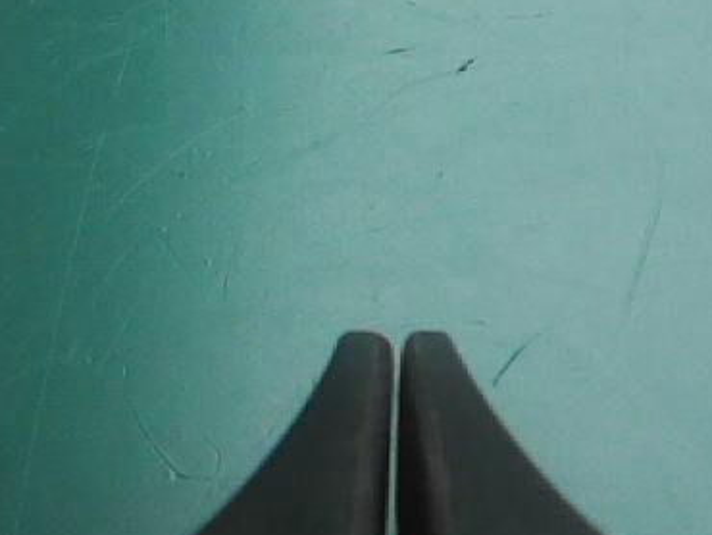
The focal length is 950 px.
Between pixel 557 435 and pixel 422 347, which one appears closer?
pixel 422 347

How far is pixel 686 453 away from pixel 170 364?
11.7 cm

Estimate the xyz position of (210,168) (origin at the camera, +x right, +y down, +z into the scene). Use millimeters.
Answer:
(-36, -25, 238)

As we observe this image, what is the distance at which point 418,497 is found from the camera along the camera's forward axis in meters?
0.092

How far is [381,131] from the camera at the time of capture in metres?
0.238

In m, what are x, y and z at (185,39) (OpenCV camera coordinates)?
(-0.045, -0.060, 0.248)

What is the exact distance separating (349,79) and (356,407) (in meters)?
0.156

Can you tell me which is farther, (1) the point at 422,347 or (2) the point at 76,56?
(2) the point at 76,56

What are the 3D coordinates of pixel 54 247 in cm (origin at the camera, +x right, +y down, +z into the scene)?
(-7.3, -0.5, 23.5)

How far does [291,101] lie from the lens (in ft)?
0.792

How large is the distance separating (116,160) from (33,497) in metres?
0.080

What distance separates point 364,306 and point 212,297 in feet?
0.119

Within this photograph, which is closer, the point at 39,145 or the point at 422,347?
the point at 422,347

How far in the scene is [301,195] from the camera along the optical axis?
0.770 feet

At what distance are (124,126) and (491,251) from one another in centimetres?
9.8

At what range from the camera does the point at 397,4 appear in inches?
9.71

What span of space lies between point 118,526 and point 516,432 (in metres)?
0.089

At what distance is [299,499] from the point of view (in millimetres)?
83

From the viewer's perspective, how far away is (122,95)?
245mm

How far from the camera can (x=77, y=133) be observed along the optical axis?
0.243 meters

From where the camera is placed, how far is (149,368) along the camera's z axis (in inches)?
8.89
